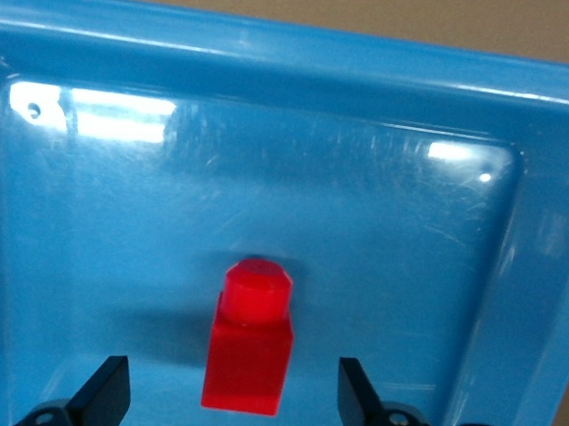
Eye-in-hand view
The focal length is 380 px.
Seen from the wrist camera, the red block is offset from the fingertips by 7 millimetres right.
